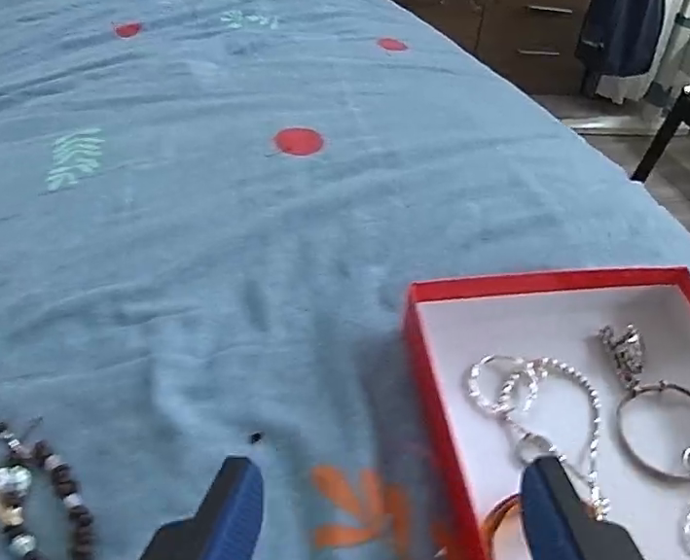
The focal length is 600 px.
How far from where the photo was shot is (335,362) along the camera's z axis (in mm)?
340

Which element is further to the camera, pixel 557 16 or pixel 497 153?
pixel 557 16

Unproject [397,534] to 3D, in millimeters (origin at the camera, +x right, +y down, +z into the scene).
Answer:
(23, 119, 262)

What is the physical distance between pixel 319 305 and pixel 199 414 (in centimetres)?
10.7

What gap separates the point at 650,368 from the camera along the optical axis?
34.9 cm

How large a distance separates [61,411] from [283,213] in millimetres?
218

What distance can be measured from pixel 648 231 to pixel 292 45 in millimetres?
481

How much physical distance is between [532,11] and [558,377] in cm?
165.7

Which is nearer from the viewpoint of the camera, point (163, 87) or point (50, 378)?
point (50, 378)

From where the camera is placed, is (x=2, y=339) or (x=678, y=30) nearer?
(x=2, y=339)

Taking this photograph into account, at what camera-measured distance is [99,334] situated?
1.112 feet

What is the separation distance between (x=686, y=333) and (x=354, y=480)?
25.1 centimetres

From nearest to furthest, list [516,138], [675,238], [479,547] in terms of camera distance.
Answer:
1. [479,547]
2. [675,238]
3. [516,138]

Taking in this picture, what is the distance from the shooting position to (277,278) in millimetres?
390

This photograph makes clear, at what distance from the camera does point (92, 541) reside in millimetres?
245

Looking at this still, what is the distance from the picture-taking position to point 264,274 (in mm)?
390

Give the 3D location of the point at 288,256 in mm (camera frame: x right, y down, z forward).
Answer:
(-39, -16, 407)

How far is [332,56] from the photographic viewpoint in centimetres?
69.5

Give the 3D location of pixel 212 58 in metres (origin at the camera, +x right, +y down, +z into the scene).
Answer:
(-0.159, -0.261, 0.660)

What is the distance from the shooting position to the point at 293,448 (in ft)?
0.97

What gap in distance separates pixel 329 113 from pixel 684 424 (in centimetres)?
42.3

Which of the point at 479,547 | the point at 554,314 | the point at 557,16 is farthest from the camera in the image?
the point at 557,16

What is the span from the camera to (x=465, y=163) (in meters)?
0.51
